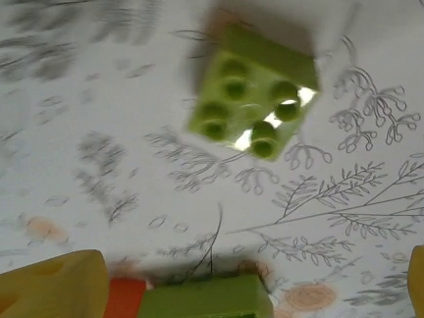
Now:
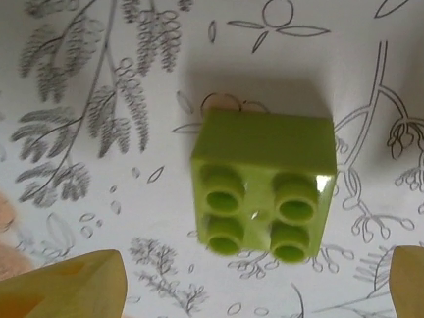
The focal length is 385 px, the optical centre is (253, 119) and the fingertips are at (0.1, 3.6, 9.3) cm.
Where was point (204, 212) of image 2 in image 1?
[209, 99]
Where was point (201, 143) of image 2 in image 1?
[229, 42]
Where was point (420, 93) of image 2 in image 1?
[369, 50]
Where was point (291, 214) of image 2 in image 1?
[279, 114]
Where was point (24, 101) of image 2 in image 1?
out of view
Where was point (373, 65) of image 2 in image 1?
[345, 19]
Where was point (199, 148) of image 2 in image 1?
[227, 45]
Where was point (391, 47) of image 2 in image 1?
[361, 9]
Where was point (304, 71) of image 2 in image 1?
[300, 10]
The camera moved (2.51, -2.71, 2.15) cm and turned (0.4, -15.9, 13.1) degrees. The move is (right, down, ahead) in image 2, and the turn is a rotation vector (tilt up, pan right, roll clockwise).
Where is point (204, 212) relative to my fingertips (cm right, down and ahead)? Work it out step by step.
In image 1: (209, 99)
Lens distortion: small
With the camera's turn undone = (209, 99) rotated by (-0.4, 15.9, -13.1) degrees = (313, 100)
Shift in y = 100 - 212 = -112 px
Pixels from centre = 100 - 119 = -19 px
Depth = (focal length * move down - pixels from centre * move ahead) / shift = (385 * (-2.71) - (-19) * 2.15) / (-112) = (-1043.35 - (-40.85)) / (-112) = -1002.5 / (-112) = 9.0 cm
Right of the camera = (x - centre x) * depth / focal length = (204 - 253) * 9.0 / 385 = -1.1 cm
Down from the camera = (y - centre y) * depth / focal length = (212 - 119) * 9.0 / 385 = 2.2 cm
Offset = (right, down, depth) - fingertips = (-1.1, 2.2, 9.0) - (0.1, 3.6, 9.3) = (-1.2, -1.4, -0.3) cm
Between the fingers? maybe
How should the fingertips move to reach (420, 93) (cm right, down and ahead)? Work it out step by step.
In image 1: (369, 50)
Lens distortion: small
With the camera's turn undone = (369, 50) rotated by (-0.4, 15.9, -13.1) degrees = (476, 3)
Shift in y = 3 - 93 = -90 px
Pixels from centre = 3 - 119 = -116 px
Depth = (focal length * move down - pixels from centre * move ahead) / shift = (385 * (-2.71) - (-116) * 2.15) / (-90) = (-1043.35 - (-249.4)) / (-90) = -793.95 / (-90) = 8.8 cm
Right of the camera = (x - centre x) * depth / focal length = (420 - 253) * 8.8 / 385 = 3.8 cm
Down from the camera = (y - centre y) * depth / focal length = (93 - 119) * 8.8 / 385 = -0.6 cm
Offset = (right, down, depth) - fingertips = (3.8, -0.6, 8.8) - (0.1, 3.6, 9.3) = (3.7, -4.2, -0.5) cm
Between the fingers? no
